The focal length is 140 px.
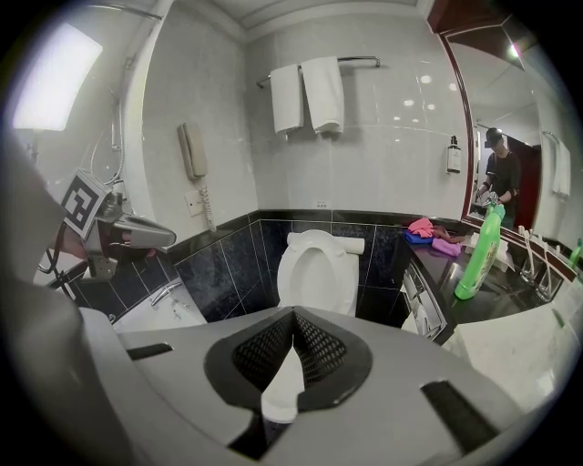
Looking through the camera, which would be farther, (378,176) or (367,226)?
(367,226)

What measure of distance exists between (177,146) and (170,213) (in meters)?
0.243

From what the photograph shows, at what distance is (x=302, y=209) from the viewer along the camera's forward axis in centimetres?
74.7

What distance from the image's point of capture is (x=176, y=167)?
376 mm

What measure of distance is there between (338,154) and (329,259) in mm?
484

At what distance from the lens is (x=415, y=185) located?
48.7 centimetres

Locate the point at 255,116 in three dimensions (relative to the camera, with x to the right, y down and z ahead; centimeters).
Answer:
(-21.0, -67.1, 62.8)

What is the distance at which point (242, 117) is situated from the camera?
61.2 cm

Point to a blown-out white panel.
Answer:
[56,75]

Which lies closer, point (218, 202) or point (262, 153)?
point (218, 202)

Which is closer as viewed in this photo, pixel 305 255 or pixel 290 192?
pixel 305 255

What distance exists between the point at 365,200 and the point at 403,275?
1.263ft

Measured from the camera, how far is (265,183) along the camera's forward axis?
30.40 inches

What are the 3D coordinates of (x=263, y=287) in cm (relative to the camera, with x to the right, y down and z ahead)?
(-21.7, 39.7, 99.4)

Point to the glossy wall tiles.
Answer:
(400, 117)

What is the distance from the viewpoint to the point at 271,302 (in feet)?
3.707

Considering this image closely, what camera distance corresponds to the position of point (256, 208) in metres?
0.845

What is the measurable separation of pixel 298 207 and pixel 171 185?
0.592 m

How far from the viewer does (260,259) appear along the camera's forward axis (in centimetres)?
93.1
